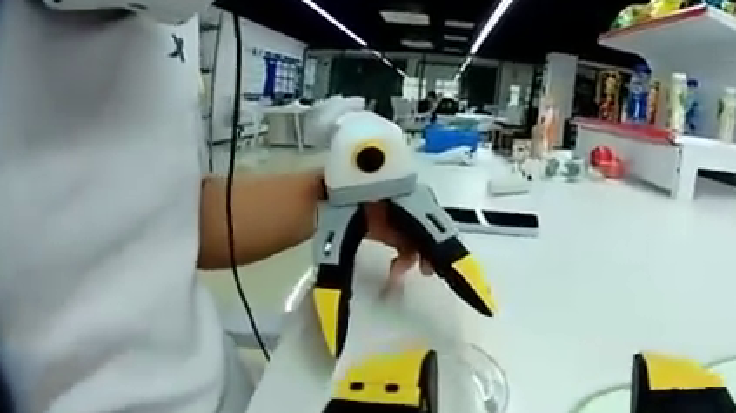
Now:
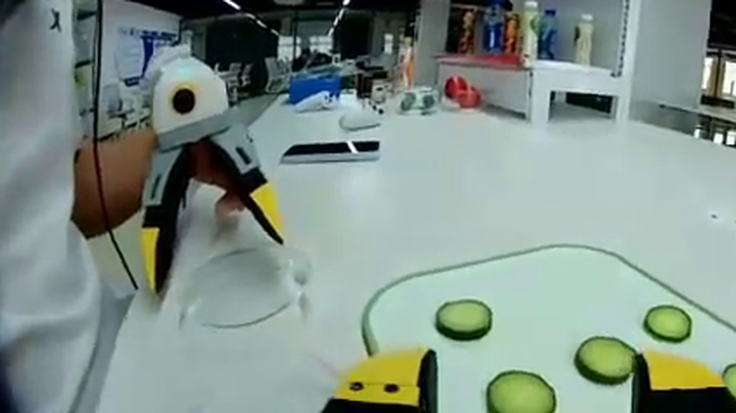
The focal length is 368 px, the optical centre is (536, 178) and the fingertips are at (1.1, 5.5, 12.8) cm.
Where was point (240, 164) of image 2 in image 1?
[434, 232]
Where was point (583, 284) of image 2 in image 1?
out of view
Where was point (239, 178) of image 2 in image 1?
[432, 246]
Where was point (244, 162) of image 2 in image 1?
[438, 230]
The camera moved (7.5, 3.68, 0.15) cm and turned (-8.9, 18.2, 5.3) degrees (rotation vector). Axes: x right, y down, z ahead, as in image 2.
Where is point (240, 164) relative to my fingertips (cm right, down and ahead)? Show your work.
Match in image 1: (434, 232)
Lens distortion: too large to triangulate
Estimated depth ≈ 21.2 cm
Right of the camera ≈ -22.4 cm
Down from the camera ≈ -1.1 cm
Offset = (right, down, depth) - fingertips = (-22.4, -1.1, 21.2) - (1.1, 5.5, 12.8) = (-23.5, -6.6, 8.4) cm
Would closing now pinch that exact spot? no
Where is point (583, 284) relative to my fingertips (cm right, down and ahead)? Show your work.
Match in image 1: out of view, so can't triangulate
Estimated depth ≈ 25.4 cm
Right of the camera ≈ 3.4 cm
Down from the camera ≈ 7.6 cm
Offset = (right, down, depth) - fingertips = (3.4, 7.6, 25.4) - (1.1, 5.5, 12.8) = (2.3, 2.1, 12.6) cm
Would closing now pinch that exact spot? no
